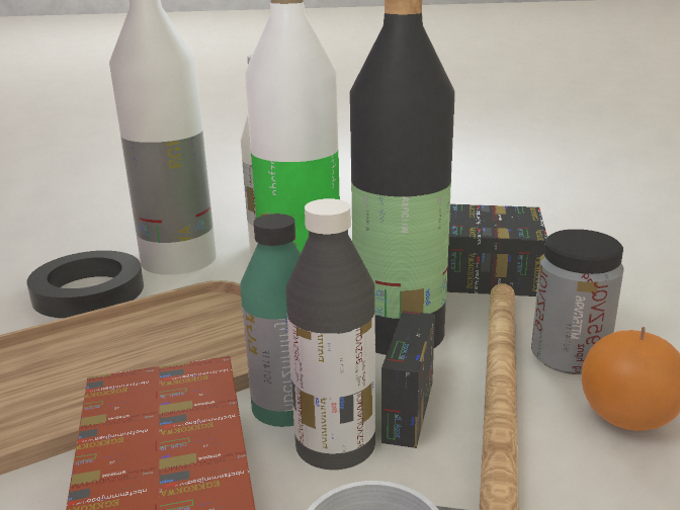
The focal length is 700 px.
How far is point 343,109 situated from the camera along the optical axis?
1547 millimetres

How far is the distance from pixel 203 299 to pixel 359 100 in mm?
297

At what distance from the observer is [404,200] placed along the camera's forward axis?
22.85 inches

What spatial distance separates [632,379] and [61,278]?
597 millimetres

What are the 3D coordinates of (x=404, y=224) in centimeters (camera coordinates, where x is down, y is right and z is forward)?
(-2.6, 5.4, 58.9)

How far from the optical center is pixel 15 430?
1.833ft

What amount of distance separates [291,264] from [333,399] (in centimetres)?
10.1

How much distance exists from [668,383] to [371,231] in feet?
0.851

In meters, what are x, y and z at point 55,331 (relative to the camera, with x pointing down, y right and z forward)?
(0.074, -0.274, 0.691)

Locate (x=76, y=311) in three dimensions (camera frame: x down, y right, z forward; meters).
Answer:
(0.057, -0.266, 0.722)

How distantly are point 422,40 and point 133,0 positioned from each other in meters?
0.331

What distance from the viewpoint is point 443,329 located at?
66.4cm

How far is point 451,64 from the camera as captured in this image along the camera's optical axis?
205.6 centimetres

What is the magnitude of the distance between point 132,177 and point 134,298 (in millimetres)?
131

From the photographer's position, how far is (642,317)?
0.695 metres

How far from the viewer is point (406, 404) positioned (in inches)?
20.20

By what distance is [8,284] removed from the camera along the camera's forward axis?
2.622 feet

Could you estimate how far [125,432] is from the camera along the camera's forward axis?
0.449 m
